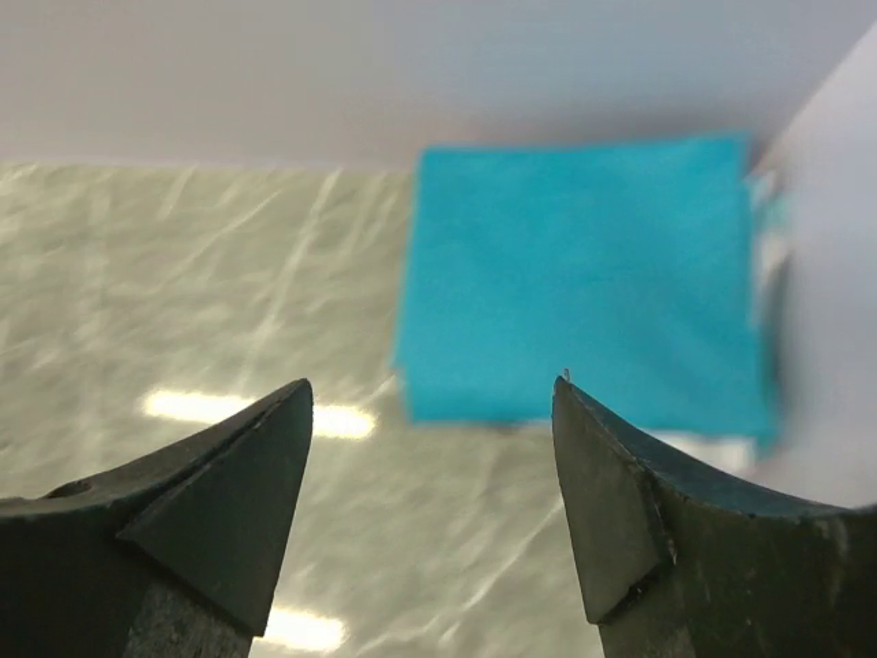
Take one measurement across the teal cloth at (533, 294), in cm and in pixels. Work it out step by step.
Real size ≈ 22.5 cm
Edge pixels: (402, 301), (752, 285)
Size in the image = √((752 - 402)² + (301 - 285)²) = 350 px
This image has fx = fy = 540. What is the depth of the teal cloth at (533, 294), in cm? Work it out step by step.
Depth = focal length · real size / size in the image = 540 · 22.5 / 350 = 34.7 cm
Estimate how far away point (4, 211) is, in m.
0.540
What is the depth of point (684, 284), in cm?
34.1
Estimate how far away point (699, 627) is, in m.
0.065
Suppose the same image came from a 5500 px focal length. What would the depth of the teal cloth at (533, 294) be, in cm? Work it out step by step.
Depth = focal length · real size / size in the image = 5500 · 22.5 / 350 = 353.6 cm
